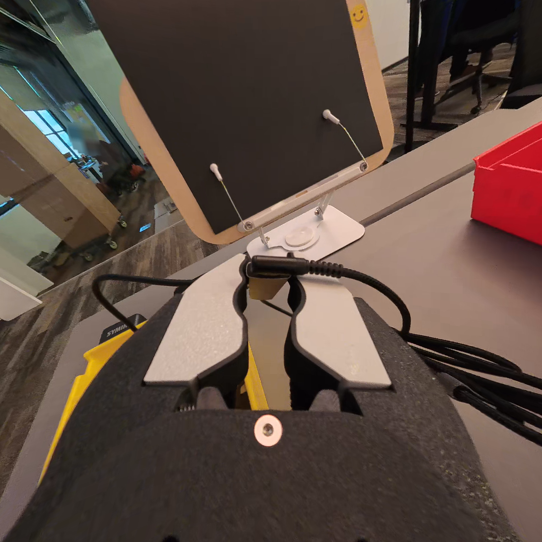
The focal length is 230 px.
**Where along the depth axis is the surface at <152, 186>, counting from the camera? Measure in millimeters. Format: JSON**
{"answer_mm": 4500}

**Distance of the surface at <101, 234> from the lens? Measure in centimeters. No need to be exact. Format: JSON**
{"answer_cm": 269}

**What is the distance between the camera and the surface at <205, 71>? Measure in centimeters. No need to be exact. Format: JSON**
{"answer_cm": 28}

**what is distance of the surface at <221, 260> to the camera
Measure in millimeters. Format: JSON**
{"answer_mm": 543}

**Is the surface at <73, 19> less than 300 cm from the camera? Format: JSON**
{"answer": false}

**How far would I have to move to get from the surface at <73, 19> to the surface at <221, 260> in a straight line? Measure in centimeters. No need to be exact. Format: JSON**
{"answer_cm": 702}

